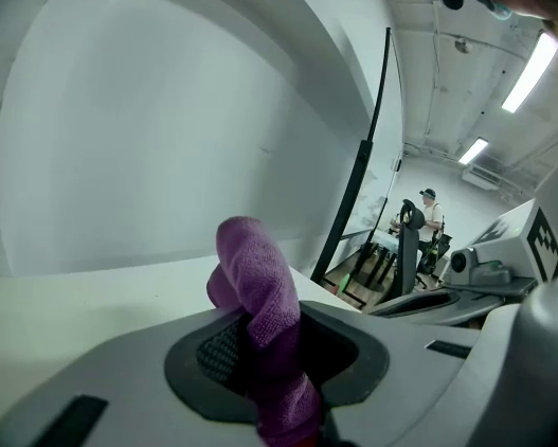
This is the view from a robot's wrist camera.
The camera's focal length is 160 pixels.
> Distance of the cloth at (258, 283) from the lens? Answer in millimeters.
83 mm.
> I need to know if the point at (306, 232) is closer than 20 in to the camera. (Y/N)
N.
